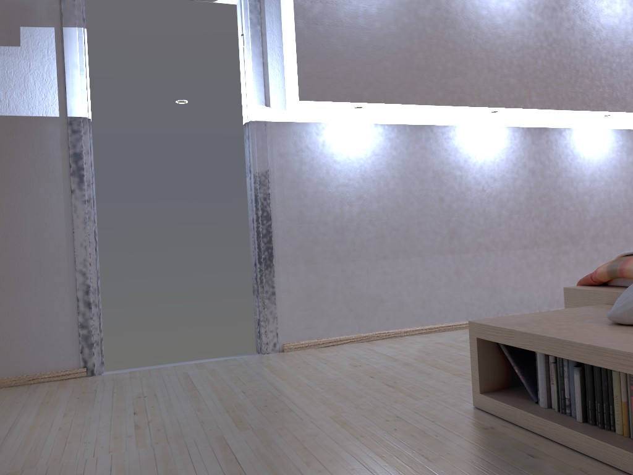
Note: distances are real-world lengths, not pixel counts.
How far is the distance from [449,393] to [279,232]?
1382 millimetres

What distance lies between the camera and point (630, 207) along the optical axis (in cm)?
403

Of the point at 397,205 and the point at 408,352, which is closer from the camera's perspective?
the point at 408,352

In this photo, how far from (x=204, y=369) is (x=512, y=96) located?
2.45 metres

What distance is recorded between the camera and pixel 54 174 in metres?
2.73

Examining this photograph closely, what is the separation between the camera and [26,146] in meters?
2.69

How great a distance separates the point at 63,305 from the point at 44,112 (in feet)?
3.16

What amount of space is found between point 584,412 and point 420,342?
1.60 meters

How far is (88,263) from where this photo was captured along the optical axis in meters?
2.76

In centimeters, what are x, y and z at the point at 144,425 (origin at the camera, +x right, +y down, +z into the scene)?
(-61, 67, 194)

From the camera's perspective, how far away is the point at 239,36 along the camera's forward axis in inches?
124

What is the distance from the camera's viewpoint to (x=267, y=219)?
10.1 ft

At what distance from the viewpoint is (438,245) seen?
11.4 ft

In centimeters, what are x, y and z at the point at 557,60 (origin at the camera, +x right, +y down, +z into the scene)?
(156, -115, 355)

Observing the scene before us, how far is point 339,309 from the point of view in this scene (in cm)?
323

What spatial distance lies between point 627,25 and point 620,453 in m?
3.41

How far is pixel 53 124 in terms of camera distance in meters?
2.73

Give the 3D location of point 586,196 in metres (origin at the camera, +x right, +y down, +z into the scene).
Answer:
(1.92, -0.29, 3.89)

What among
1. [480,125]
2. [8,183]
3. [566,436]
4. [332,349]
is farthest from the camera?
[480,125]

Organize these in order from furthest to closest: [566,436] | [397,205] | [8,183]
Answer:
[397,205] > [8,183] > [566,436]

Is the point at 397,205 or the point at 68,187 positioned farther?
the point at 397,205

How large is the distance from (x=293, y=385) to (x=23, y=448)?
1.04 meters

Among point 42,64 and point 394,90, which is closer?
point 42,64
